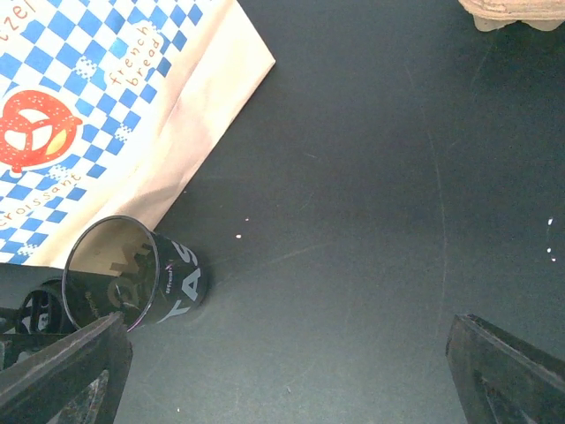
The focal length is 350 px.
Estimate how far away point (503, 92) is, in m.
0.28
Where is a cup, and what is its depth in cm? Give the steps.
Pixel: (124, 268)
Opposite edges: (63, 270), (203, 277)
Apparent span = √((203 − 63)² + (277 − 270)²) = 140 px
Physical span ≈ 10.8 cm
Depth = focal length × physical span / apparent span = 350 × 10.8 / 140 = 27.0 cm
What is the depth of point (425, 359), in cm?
25.3
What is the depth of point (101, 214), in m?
0.29
